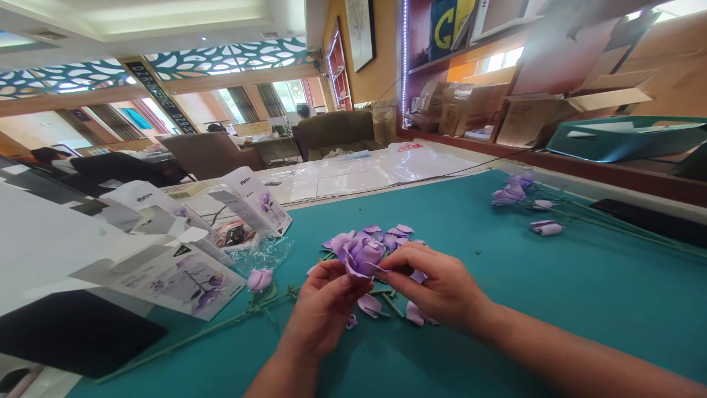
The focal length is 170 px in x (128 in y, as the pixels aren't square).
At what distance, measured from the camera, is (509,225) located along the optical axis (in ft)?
1.383

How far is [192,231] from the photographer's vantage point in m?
0.273

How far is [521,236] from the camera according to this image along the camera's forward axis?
380 mm

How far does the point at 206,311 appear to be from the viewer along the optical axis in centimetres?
29.3

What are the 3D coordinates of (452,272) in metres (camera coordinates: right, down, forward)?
(0.090, 0.087, 0.156)

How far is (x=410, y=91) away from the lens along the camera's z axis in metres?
1.239

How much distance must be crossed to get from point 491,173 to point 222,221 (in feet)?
3.339

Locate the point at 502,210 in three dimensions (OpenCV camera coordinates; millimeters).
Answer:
(415, 41, 478)

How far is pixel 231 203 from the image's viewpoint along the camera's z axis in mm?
384

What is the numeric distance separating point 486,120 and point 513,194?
0.724 metres

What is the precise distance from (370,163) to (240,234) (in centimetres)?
77.6

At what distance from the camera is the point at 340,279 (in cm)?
20.8

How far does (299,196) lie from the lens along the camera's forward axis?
0.707 meters

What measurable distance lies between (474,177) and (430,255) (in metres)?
0.654

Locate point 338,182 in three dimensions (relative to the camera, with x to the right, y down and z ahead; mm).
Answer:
(-64, -106, 817)

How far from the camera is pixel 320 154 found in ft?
5.850
